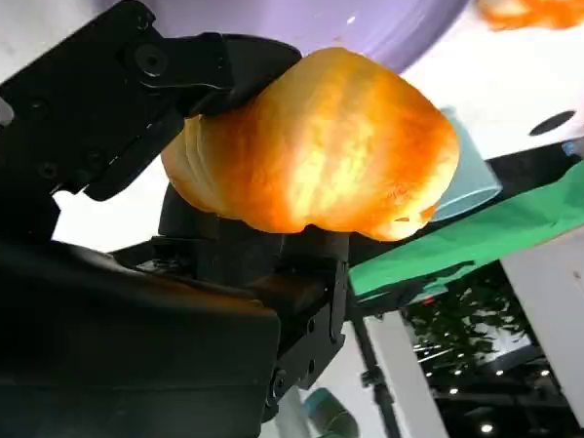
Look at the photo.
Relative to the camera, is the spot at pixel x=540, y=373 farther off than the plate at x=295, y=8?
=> yes
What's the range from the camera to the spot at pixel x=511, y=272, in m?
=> 2.63 metres
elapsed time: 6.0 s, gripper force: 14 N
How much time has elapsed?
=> The elapsed time is 6.0 s.
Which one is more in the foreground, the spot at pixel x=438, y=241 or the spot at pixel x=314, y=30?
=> the spot at pixel x=314, y=30
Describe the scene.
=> A black gripper holds a golden-brown bread roll over a white surface, beside a purple plate. A light blue cup and a green strip are behind the roll. Leafy plants and small lights show in the blurry background at the lower right.
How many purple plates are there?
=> There is one purple plate, partly in view.
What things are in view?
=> A black gripper, a bread roll, a purple plate, a light blue cup, a green strip and some leafy plants are in view.
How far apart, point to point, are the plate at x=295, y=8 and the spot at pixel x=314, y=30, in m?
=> 0.02 metres
